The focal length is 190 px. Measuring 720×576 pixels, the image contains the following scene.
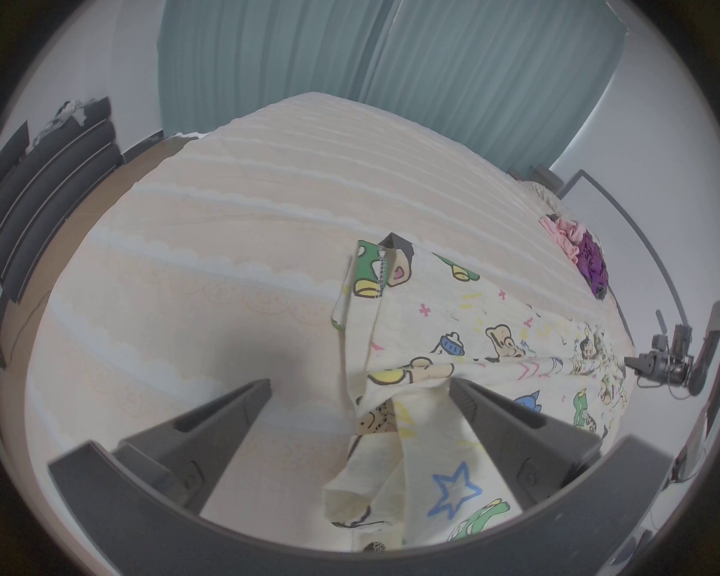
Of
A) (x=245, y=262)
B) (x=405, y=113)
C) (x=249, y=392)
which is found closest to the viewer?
(x=249, y=392)

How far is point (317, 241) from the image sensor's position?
15.1 cm

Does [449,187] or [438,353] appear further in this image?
[449,187]

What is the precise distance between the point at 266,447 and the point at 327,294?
93 millimetres

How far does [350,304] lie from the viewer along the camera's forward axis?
0.110 m

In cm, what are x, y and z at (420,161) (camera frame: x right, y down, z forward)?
(13.7, -28.4, 38.0)

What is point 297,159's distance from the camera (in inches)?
8.88

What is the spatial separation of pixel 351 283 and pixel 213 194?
162mm

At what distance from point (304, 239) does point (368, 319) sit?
0.276ft

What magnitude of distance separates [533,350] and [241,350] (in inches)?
9.42

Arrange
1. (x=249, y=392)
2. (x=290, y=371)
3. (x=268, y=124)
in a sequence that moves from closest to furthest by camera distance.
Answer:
(x=249, y=392) < (x=290, y=371) < (x=268, y=124)

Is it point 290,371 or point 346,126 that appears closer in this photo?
point 290,371

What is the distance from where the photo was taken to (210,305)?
0.099 meters

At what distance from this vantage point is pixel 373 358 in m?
0.097

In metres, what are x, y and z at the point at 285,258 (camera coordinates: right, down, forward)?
(-0.053, -0.021, 0.133)

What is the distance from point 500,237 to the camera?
28.5 centimetres

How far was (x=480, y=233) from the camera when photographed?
26.1 cm

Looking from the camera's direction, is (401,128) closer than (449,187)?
No

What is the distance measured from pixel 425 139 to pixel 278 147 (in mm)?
605

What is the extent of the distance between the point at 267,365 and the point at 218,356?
0.090 feet

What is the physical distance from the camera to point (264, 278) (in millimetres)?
120

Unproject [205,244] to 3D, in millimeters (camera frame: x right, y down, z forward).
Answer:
(-115, -32, 119)

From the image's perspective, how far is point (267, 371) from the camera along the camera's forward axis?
9.0cm
